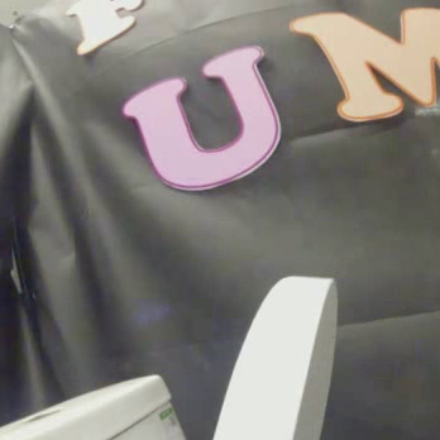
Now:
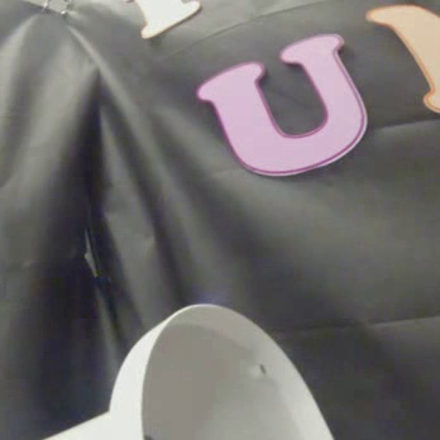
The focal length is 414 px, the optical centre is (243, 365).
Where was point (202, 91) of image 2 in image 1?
[127, 107]
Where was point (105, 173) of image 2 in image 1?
[32, 190]
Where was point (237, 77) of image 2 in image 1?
[159, 93]
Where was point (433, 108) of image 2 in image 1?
[345, 116]
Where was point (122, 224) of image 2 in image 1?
[45, 240]
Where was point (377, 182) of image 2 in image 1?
[290, 193]
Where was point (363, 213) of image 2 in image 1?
[274, 224]
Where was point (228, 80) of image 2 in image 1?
[151, 96]
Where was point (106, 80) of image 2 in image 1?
[41, 96]
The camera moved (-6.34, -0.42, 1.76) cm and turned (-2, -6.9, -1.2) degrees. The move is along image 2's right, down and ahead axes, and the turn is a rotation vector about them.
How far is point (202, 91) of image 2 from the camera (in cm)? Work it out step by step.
In image 1: (127, 107)
Lens distortion: too large to triangulate
Depth by eye ≈ 69.7 cm
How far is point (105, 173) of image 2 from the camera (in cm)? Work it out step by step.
In image 1: (32, 190)
Lens distortion: too large to triangulate
Depth by eye ≈ 72.7 cm
